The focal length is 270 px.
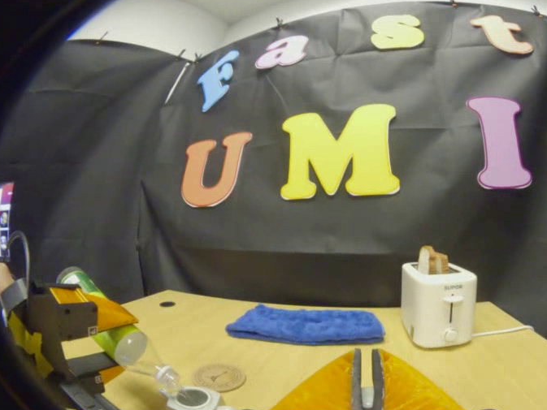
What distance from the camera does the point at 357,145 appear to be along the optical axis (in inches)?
27.64

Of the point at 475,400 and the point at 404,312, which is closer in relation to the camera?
the point at 475,400

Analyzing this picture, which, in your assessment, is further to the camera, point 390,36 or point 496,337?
point 390,36

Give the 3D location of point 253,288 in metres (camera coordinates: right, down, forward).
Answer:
(-0.076, 0.289, 0.786)

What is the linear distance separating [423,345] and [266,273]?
50.4 cm

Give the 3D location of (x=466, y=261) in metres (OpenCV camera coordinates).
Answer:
(0.474, 0.158, 0.504)

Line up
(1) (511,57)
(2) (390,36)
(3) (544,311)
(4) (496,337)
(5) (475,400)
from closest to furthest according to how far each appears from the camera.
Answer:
(5) (475,400) < (4) (496,337) < (3) (544,311) < (1) (511,57) < (2) (390,36)

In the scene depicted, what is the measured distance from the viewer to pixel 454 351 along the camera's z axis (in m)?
0.30

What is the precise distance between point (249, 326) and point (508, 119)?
876 millimetres

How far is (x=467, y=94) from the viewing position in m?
0.53

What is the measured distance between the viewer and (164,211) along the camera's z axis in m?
1.00

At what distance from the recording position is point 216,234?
872 mm

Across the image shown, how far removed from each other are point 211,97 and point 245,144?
0.42 m

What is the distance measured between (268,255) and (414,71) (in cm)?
79.7

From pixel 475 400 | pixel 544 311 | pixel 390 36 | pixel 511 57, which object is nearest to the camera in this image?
pixel 475 400

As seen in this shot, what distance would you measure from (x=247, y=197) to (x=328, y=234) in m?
0.30

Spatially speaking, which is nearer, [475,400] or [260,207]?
[475,400]

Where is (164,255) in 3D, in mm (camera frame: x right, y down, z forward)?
(-468, 209, 1006)

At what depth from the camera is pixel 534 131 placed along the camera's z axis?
15.58 inches

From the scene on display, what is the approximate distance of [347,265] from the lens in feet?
2.15

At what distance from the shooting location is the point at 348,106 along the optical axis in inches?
29.26

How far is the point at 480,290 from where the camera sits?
0.48m

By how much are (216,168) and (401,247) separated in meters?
0.70
